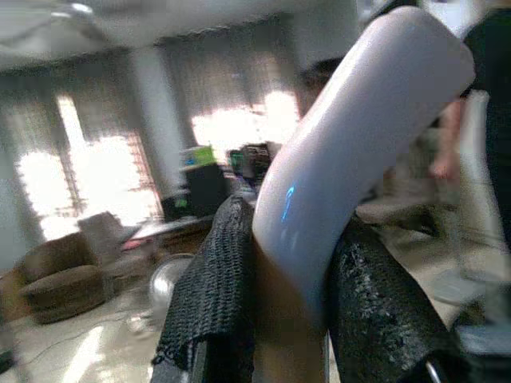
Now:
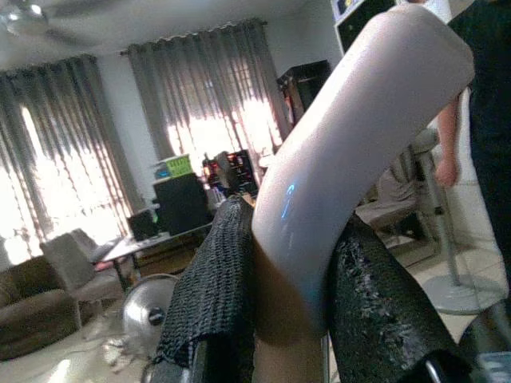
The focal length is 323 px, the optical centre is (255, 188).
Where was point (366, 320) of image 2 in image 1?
on the gripper
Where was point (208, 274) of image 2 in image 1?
on the gripper
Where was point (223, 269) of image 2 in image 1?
on the gripper
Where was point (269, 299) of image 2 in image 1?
on the gripper
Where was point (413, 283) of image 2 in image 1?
on the gripper
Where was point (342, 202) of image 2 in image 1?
on the gripper
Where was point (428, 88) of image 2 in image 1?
on the gripper
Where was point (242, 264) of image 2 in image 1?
on the gripper
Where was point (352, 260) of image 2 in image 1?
on the gripper
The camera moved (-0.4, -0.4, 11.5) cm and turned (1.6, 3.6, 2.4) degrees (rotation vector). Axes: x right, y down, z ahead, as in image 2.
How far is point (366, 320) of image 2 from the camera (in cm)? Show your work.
In image 1: it moves with the camera, so can't triangulate
Depth by eye: about 5.8 cm
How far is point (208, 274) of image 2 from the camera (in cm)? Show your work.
In image 1: it moves with the camera, so can't triangulate
Depth by eye: about 6.8 cm
